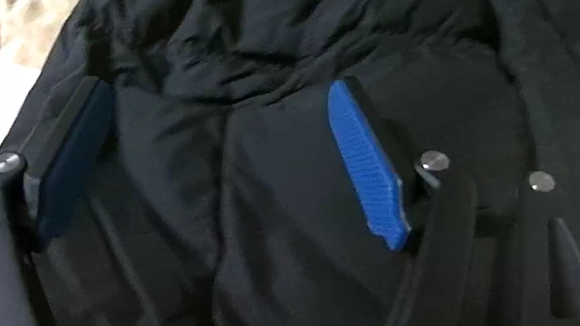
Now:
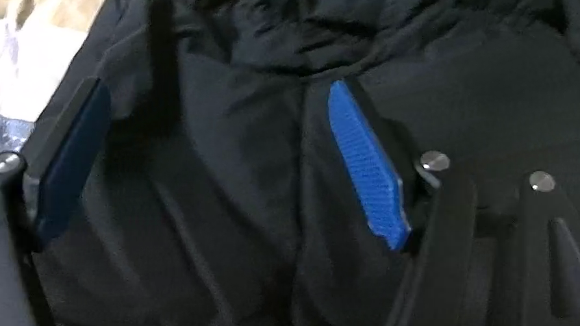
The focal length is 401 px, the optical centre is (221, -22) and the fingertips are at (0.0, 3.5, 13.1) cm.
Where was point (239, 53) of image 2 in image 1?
[170, 86]
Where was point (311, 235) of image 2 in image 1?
[230, 246]
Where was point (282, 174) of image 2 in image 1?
[203, 193]
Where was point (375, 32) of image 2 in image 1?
[296, 60]
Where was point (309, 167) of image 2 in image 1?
[229, 186]
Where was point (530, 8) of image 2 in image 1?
[455, 28]
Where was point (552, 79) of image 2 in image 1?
[477, 98]
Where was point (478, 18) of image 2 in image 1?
[397, 42]
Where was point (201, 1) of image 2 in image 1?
[136, 40]
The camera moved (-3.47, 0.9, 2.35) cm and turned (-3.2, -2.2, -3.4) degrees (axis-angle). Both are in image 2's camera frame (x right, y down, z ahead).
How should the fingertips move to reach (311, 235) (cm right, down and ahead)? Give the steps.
Match in image 1: (230, 246)
Lens distortion: too large to triangulate
Depth ≈ 14.0 cm
Right of the camera ≈ 3.8 cm
Down from the camera ≈ 10.8 cm
From the fingertips = (right, down, depth) − fingertips = (3.8, 10.8, 14.0) − (0.0, 3.5, 13.1) = (3.8, 7.3, 0.9) cm
Between the fingers? no
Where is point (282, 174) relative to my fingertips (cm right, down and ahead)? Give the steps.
Match in image 1: (203, 193)
Lens distortion: too large to triangulate
Depth ≈ 16.1 cm
Right of the camera ≈ 2.7 cm
Down from the camera ≈ 8.7 cm
From the fingertips = (right, down, depth) − fingertips = (2.7, 8.7, 16.1) − (0.0, 3.5, 13.1) = (2.7, 5.2, 3.0) cm
Between the fingers? no
